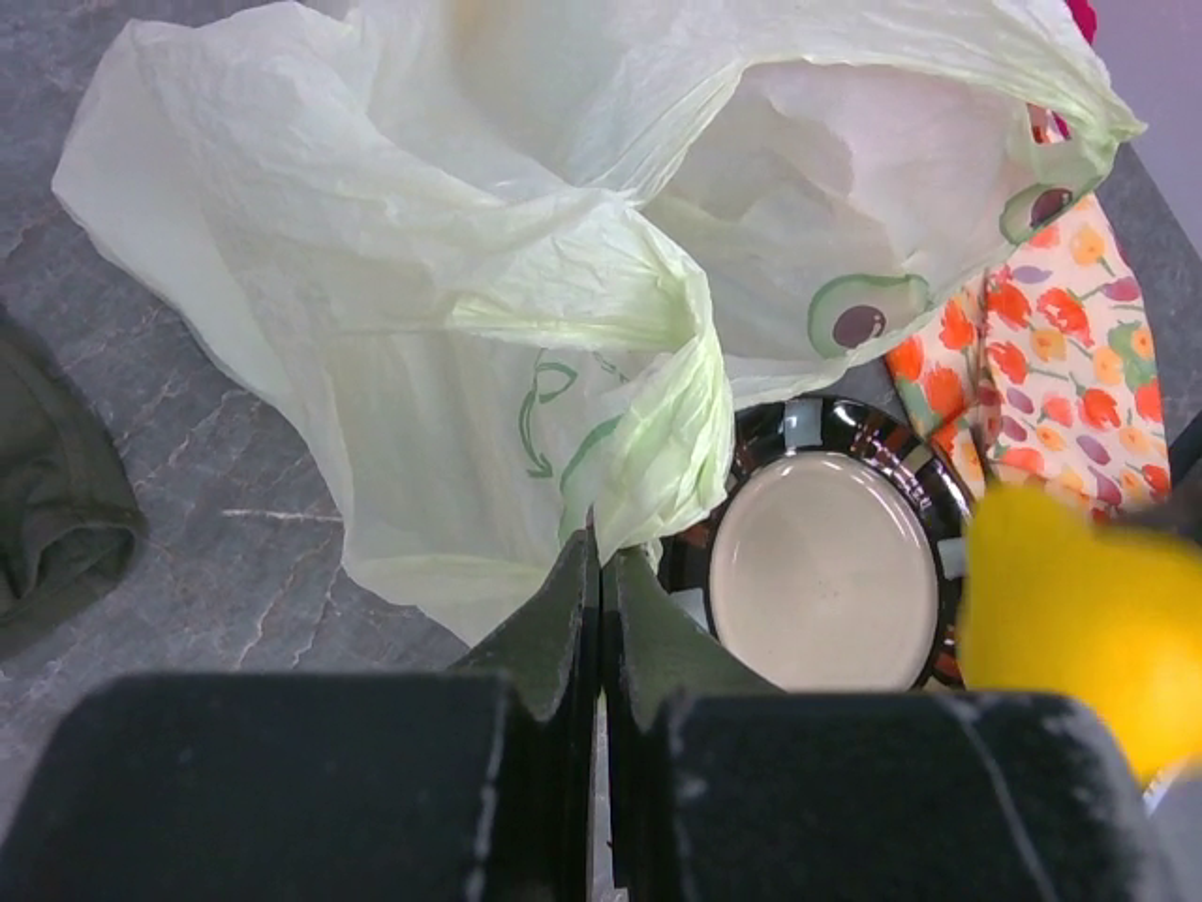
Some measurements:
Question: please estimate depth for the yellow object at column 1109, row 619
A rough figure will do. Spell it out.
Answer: Seventeen centimetres

